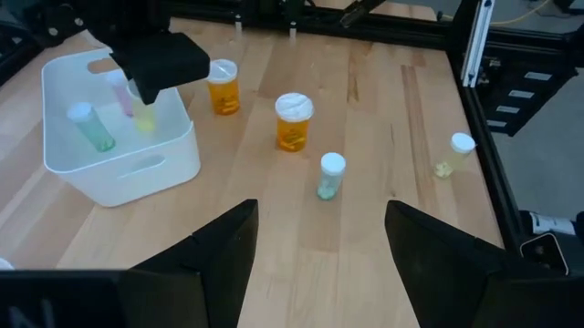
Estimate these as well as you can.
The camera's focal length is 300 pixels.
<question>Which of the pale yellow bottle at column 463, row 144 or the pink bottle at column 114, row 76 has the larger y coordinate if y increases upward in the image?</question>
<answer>The pink bottle</answer>
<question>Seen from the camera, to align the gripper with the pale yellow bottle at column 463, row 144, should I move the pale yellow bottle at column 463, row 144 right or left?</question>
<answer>Left</answer>
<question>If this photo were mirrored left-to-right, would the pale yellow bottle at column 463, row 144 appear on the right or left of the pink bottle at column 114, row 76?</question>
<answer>Left</answer>
